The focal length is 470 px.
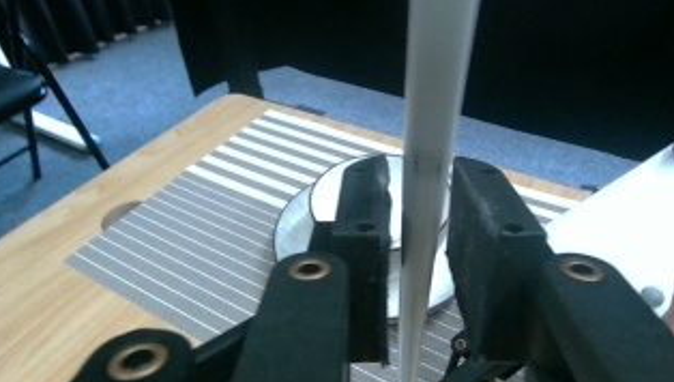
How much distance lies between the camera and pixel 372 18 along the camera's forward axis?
4.664 feet

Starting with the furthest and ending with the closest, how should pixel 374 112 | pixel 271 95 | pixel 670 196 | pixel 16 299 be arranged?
pixel 271 95 → pixel 374 112 → pixel 16 299 → pixel 670 196

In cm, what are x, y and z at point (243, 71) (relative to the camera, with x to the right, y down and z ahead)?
(-30.2, -39.1, 155.0)

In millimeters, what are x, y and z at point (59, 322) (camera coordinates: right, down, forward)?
(-219, 104, 388)

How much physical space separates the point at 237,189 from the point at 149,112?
4.834ft

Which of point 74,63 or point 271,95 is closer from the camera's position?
point 271,95

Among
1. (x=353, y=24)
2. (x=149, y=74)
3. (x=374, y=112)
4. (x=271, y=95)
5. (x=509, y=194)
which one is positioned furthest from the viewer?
(x=149, y=74)

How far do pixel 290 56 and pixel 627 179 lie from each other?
63.90 inches

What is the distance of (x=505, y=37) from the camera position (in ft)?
4.01

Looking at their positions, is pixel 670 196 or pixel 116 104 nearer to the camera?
pixel 670 196

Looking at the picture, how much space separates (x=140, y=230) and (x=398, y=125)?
1.21 metres

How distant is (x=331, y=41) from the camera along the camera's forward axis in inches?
61.39

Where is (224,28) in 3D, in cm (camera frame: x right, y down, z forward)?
(-34.4, -50.0, 145.9)

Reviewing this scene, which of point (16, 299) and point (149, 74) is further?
point (149, 74)

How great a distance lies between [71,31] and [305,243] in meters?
2.17

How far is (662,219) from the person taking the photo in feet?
0.49

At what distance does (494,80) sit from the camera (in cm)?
131.7

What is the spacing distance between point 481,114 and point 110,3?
1.84 m

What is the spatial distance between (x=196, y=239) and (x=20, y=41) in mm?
981

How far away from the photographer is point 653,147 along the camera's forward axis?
119.1 centimetres

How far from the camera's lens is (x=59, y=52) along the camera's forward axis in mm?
2091

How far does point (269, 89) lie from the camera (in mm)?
1788

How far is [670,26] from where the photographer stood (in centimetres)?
100.4
